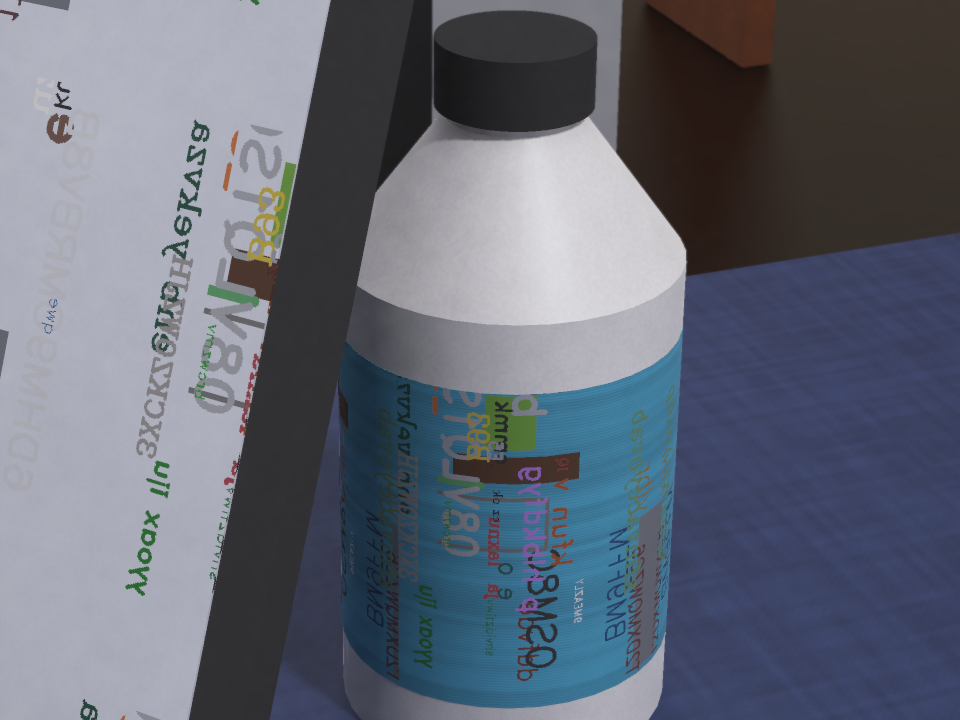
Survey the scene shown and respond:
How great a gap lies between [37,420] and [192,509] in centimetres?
3.1

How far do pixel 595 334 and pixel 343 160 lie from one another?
9.7 centimetres

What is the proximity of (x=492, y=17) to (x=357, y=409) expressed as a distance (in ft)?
0.255

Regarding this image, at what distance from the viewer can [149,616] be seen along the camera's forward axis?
34.9cm

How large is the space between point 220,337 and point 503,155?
94 millimetres

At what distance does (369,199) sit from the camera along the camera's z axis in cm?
34.0

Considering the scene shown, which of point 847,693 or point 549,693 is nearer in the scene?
point 549,693

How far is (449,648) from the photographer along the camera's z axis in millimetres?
447

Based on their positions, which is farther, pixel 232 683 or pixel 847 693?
pixel 847 693

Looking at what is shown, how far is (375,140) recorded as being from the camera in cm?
33.7

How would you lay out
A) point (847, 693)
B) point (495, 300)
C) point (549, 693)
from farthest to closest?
point (847, 693), point (549, 693), point (495, 300)

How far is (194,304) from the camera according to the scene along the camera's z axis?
13.58 inches

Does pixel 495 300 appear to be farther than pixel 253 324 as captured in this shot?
Yes

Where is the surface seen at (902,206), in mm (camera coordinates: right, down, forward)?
(524, -191, 2889)

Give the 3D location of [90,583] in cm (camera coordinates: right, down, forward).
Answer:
(-5.9, 3.4, 35.4)

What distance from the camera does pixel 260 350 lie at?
1.116 ft

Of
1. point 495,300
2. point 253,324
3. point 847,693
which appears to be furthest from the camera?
point 847,693

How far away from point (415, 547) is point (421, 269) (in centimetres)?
5.6

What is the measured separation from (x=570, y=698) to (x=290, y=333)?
142mm

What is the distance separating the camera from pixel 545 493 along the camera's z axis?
1.412 ft

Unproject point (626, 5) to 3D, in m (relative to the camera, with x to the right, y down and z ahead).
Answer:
(0.226, -0.548, 3.599)

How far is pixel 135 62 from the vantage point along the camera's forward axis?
0.350 m

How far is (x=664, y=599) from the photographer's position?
46.8 centimetres
